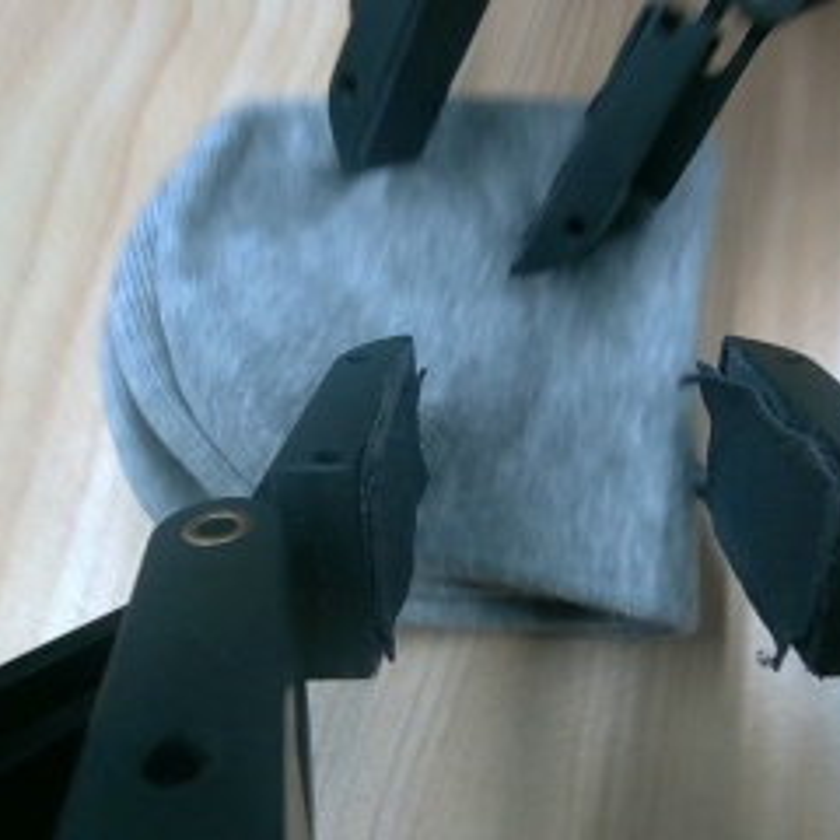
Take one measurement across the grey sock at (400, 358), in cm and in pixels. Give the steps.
Physical size ≈ 7.4 cm
Edge pixels: (102, 344), (686, 373)
Size in the image = √((686 − 102)² + (373 − 344)²) = 585 px
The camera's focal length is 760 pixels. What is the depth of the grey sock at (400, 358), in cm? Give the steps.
Distance = focal length × physical size / size in the image = 760 × 7.4 / 585 = 9.6 cm
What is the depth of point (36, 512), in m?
0.127
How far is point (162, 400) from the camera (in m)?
0.090
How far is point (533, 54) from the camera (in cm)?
16.0
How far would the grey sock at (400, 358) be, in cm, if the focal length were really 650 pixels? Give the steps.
Distance = focal length × physical size / size in the image = 650 × 7.4 / 585 = 8.2 cm
